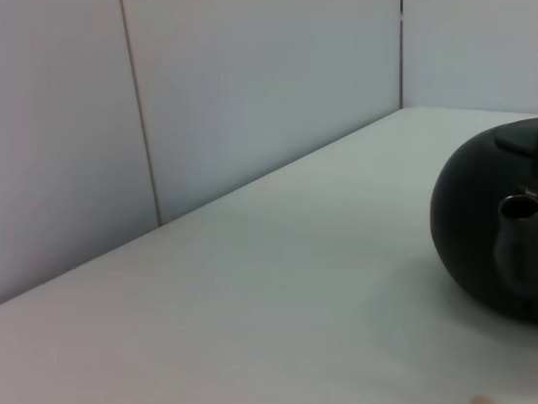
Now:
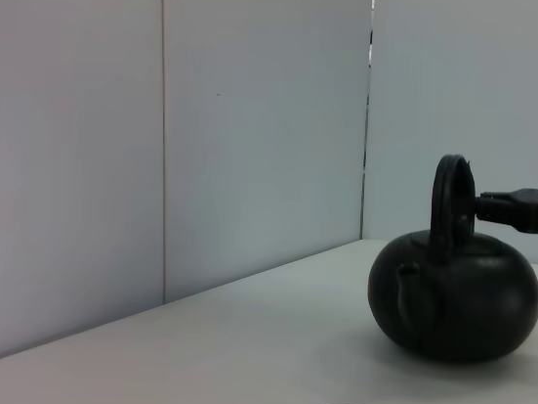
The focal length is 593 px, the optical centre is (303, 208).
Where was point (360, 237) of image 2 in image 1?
[400, 105]
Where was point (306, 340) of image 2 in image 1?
[345, 279]
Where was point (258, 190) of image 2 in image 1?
[263, 61]
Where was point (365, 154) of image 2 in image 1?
out of view
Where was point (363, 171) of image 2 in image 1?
[399, 20]
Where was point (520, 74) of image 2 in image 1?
out of view
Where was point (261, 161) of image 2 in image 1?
[262, 20]
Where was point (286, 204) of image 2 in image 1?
[303, 77]
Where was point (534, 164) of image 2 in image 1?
out of view
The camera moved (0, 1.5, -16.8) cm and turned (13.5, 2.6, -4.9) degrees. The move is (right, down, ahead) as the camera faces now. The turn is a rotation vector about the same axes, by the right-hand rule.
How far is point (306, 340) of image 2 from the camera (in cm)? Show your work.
In image 1: (345, 279)
Lens distortion: small
Without the rotation = (345, 279) rotated by (-13.5, -2.6, 4.9) degrees = (307, 430)
Parallax in y = 430 − 340 = 90 px
Pixels from centre = 430 − 208 = 222 px
Depth = (focal length × move down − pixels from centre × move ahead) ÷ parallax = (593 × 1.5 − 222 × (-16.8)) ÷ 90 = (889.5 − (-3729.6)) ÷ 90 = 4619.1 ÷ 90 = 51.3 cm
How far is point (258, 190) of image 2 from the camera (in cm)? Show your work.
In image 1: (263, 61)
Lens distortion: small
Without the rotation = (263, 61) rotated by (-13.5, -2.6, 4.9) degrees = (244, 199)
Parallax in x = 244 − 258 = -14 px
Pixels from centre = 244 − 303 = -59 px
Depth = (focal length × move right − pixels from centre × move ahead) ÷ parallax = (593 × 0 − (-59) × (-16.8)) ÷ (-14) = (0 − 991.2) ÷ (-14) = -991.2 ÷ (-14) = 70.8 cm
